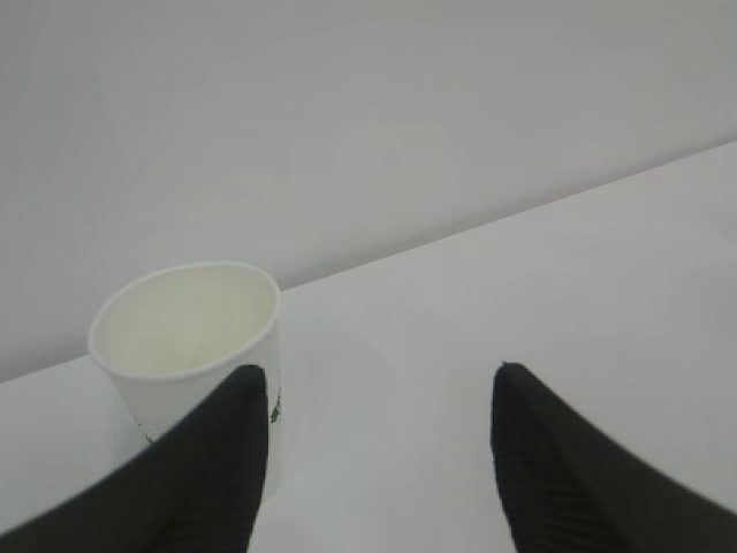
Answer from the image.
Is the surface at x=453, y=384 or the surface at x=230, y=484 the nearer one?
=> The surface at x=230, y=484
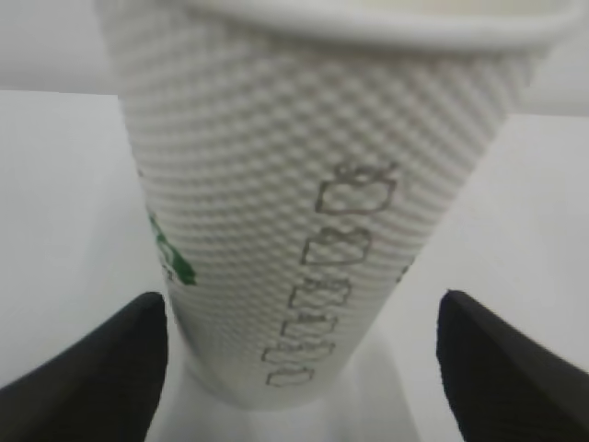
Is the surface at x=41, y=191 or the surface at x=292, y=163 the nearer one?
=> The surface at x=292, y=163
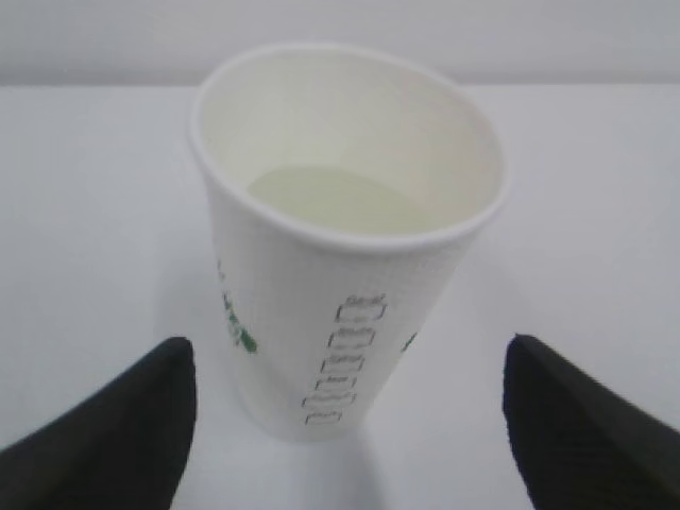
Is the surface at x=286, y=73 or the surface at x=548, y=83 the nearer one?
=> The surface at x=286, y=73
